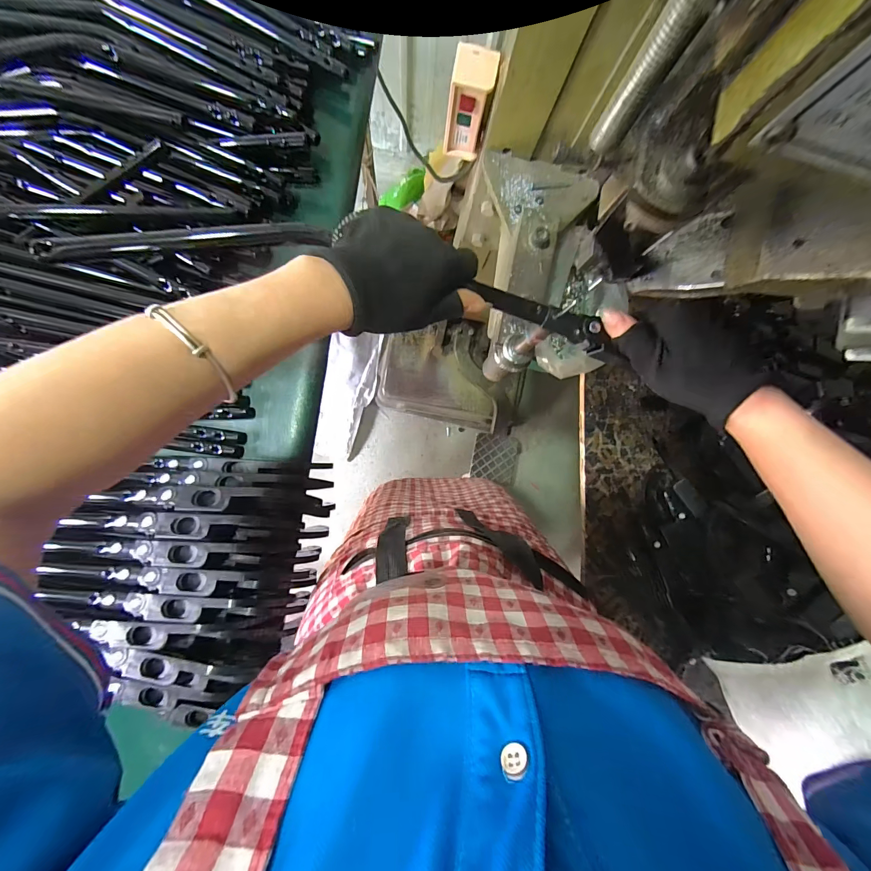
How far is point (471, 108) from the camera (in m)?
0.44
